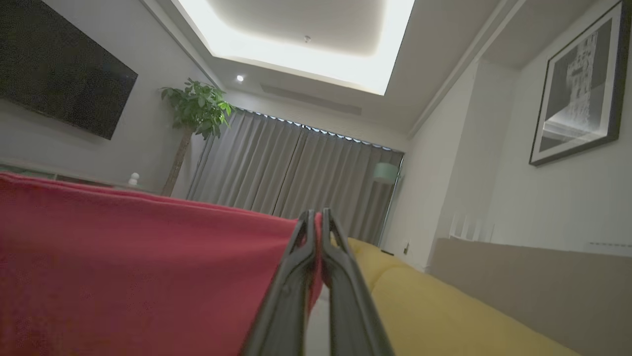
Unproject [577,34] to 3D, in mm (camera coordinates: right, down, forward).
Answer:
(1277, -796, 1096)

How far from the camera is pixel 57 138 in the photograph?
6.161 feet

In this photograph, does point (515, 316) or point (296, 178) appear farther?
point (296, 178)

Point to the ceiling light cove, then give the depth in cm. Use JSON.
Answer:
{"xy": [306, 60], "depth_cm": 281.4}

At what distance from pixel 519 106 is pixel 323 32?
1821mm

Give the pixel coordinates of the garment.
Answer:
(123, 267)

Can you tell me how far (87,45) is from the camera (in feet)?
6.012

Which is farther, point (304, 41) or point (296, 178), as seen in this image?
point (296, 178)

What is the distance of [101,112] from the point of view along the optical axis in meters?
2.091

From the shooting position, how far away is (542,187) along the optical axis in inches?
42.42

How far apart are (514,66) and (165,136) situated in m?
3.458

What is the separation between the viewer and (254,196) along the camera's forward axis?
3.573m

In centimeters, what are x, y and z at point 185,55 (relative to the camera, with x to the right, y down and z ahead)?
(-159.5, -172.7, 290.5)

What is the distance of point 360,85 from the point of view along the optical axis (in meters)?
2.740

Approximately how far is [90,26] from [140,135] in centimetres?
104.9

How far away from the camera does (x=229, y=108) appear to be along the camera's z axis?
3177 millimetres

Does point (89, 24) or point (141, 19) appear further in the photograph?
point (141, 19)

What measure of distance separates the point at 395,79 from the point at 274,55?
1471 mm

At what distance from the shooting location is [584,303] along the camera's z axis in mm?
517
